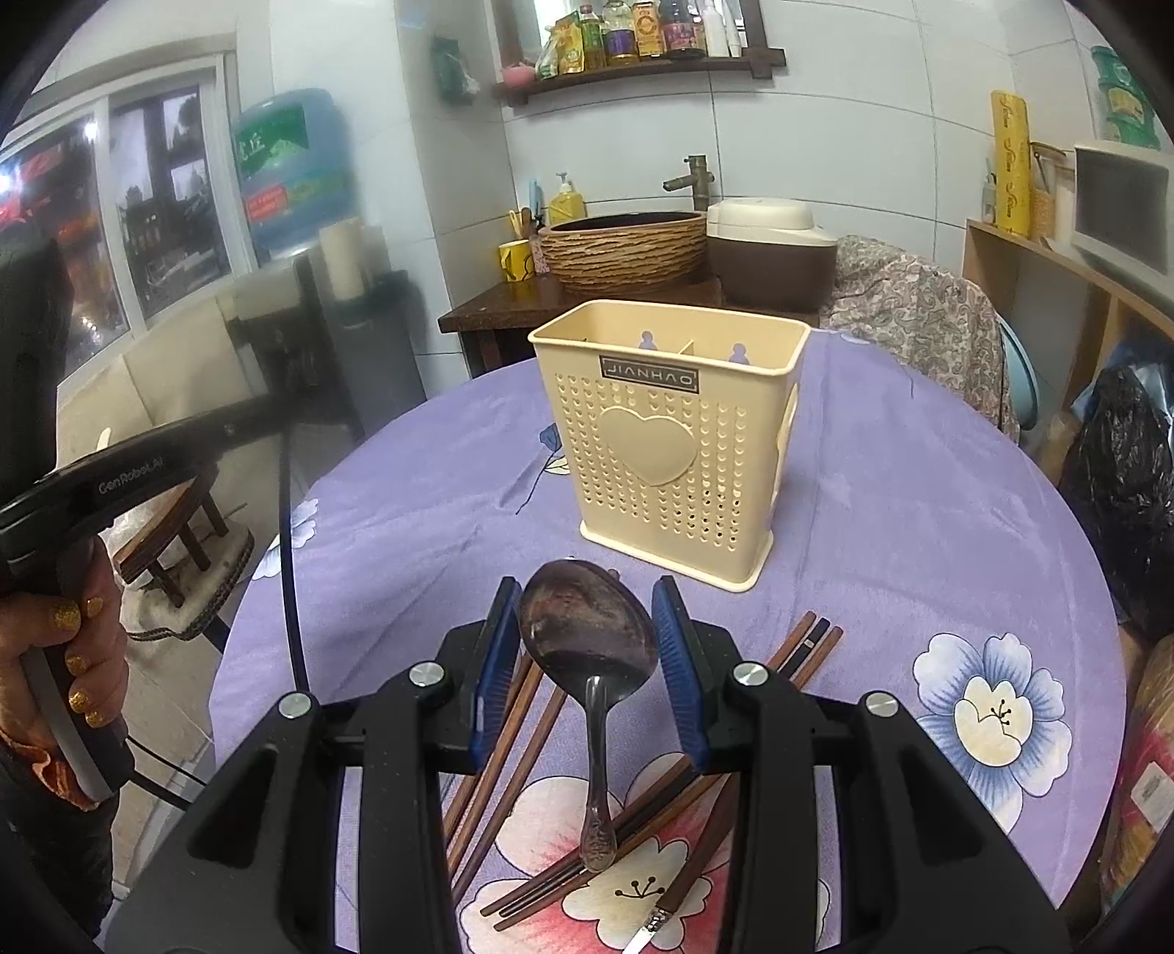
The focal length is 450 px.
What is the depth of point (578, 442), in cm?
27.0
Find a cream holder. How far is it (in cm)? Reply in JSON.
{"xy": [664, 448], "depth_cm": 23.2}
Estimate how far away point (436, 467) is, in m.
0.424
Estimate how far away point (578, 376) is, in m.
0.235
